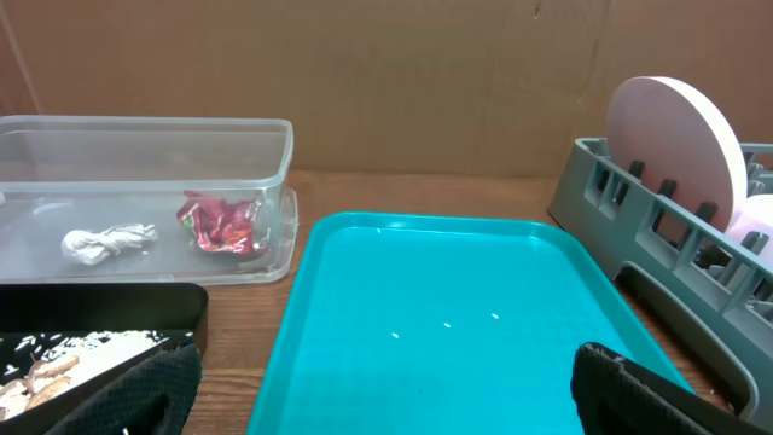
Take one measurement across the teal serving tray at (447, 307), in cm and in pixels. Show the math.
Real size ≈ 30.2 cm
Opposite edges: (282, 323), (640, 323)
Size in the image = 640 - 282 = 358 px
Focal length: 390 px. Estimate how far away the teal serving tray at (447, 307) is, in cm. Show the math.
Distance = focal length × real size / size in the image = 390 × 30.2 / 358 = 32.9 cm
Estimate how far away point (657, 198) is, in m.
0.358
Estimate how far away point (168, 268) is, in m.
0.366
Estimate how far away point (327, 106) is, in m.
0.566
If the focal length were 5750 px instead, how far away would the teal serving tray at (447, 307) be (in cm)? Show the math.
Distance = focal length × real size / size in the image = 5750 × 30.2 / 358 = 485.1 cm
